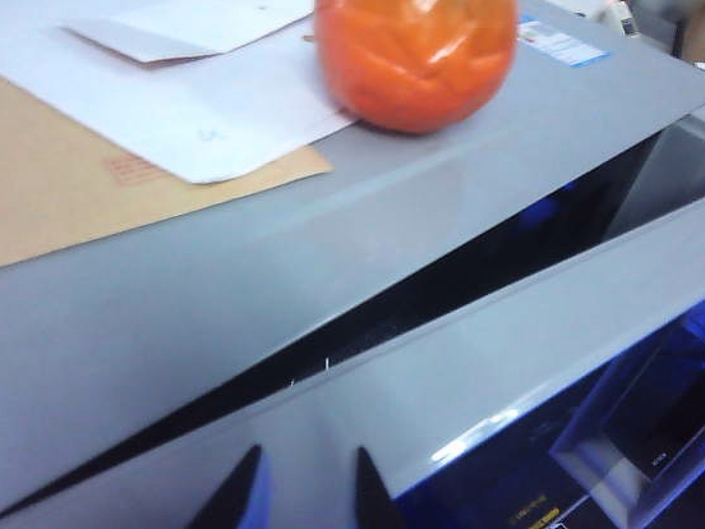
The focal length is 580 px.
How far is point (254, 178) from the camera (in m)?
0.189
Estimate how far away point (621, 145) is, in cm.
25.9
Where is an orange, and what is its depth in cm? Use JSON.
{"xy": [414, 22], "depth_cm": 18.5}
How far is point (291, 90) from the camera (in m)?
0.239
